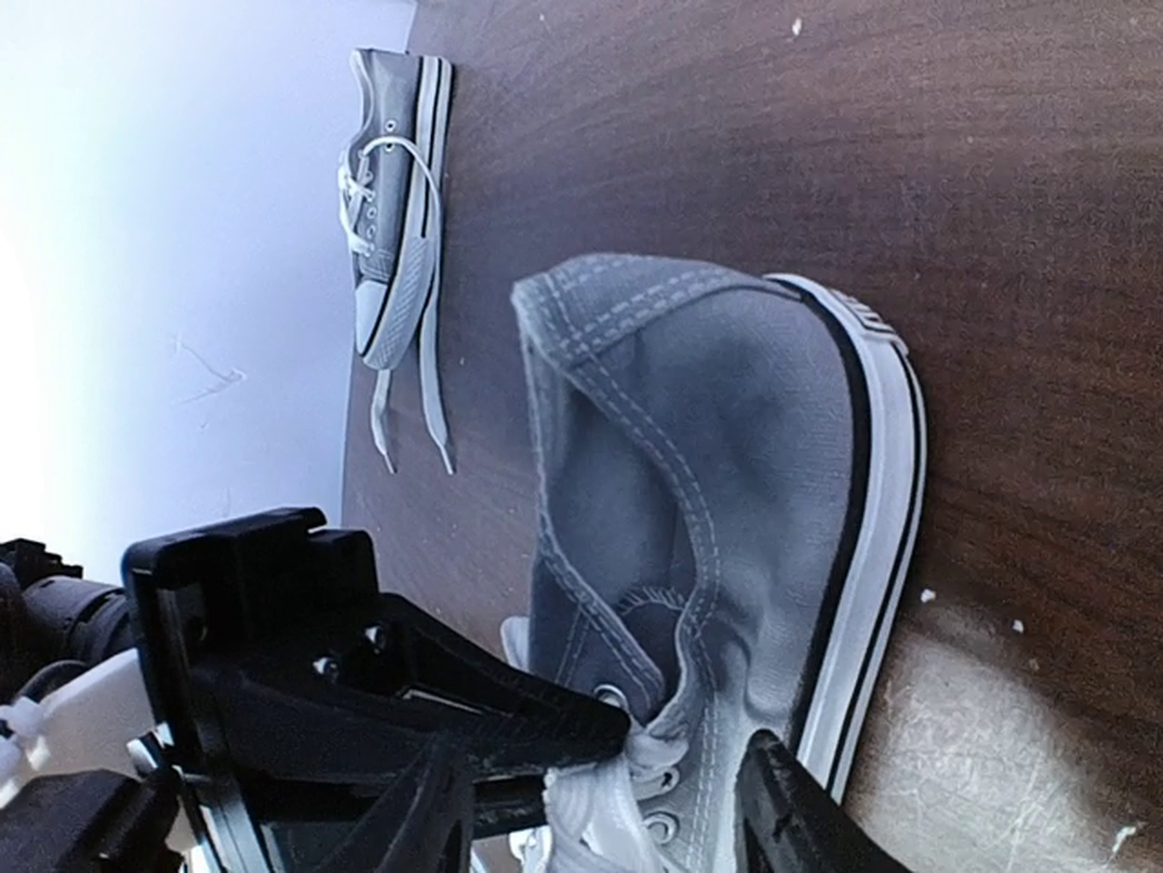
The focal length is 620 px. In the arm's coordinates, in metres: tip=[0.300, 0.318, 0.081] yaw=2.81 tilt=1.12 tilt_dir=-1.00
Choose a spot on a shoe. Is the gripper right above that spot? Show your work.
Shoe: pixel (729, 419)
Where the gripper would land: (755, 722)
Offset right in the image ≈ 0.007 m, after correcting for the viewing angle (in raw pixels, the point is left of the landing spot)
Offset up in the image ≈ 0.059 m
Image right, in the arm's axes = (cos(yaw), sin(yaw)) = (cos(2.81), sin(2.81)) = (-0.946, 0.326)
Image up, in the arm's axes = (-sin(yaw), cos(yaw)) = (-0.326, -0.946)
Move = offset right × image right + offset up × image up = 0.007 × (-0.946, 0.326) + 0.059 × (-0.326, -0.946) = (-0.026, -0.054) m
New position = tip + move = (0.300, 0.318) + (-0.026, -0.054) = (0.274, 0.264) m
Length of the move = √((-0.026)² + (-0.054)²) = 0.060 m
Lined up (within 0.02 m)? 0.060 ≥ 0.02, so no
